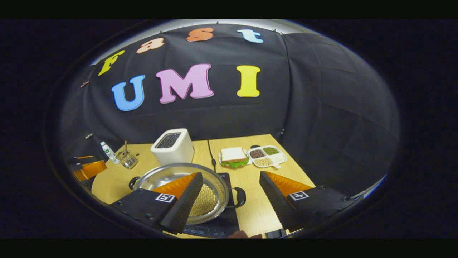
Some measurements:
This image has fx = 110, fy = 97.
> To reach the pot seen at (164, 174), which way would the sandwich need to slide across the image, right or left? Return JSON.
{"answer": "left"}
> Is the gripper opening of 5 centimetres too narrow to fit around the sandwich? Return JSON.
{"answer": true}
> As the camera sees it, how much left or right, up or down, and forward or back does the white toaster seen at (172, 149) need to travel to get to the sandwich seen at (234, 158)? (in cm) Positive means right and up and forward. Return JSON.
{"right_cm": 21.1, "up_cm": -4.2, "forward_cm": 7.1}
